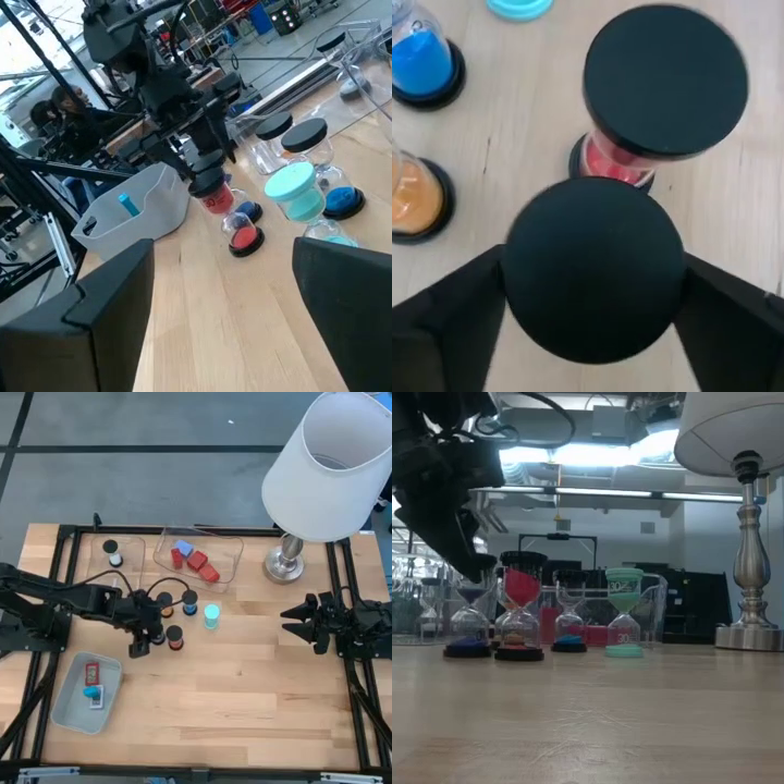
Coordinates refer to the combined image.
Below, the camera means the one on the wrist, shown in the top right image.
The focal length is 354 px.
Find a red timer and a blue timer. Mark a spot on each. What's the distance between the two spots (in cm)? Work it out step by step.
Red timer: at (664, 80), depth: about 9.8 cm
Blue timer: at (419, 60), depth: about 17.4 cm
Gap in the image plane: about 10.4 cm
Depth gap = 17.4 - 9.8 = 7.6 cm
Total distance = sqrt(gap in the image plane^2 + depth gap^2) = sqrt(10.4^2 + 7.6^2) = 12.9 cm
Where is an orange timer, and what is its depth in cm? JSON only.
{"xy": [397, 186], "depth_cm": 12.8}
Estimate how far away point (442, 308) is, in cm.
6.5
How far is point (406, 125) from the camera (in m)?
0.196
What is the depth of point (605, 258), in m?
0.088
